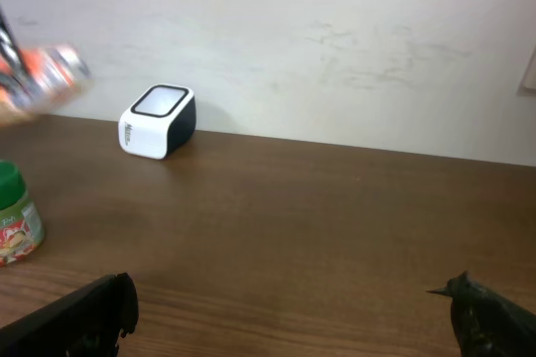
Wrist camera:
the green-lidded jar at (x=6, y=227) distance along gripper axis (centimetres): 17.6
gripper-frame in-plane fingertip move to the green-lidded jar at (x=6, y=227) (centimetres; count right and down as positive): [-25.9, 9.4]
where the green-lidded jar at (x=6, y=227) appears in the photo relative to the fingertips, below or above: above
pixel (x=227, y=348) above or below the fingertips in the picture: below
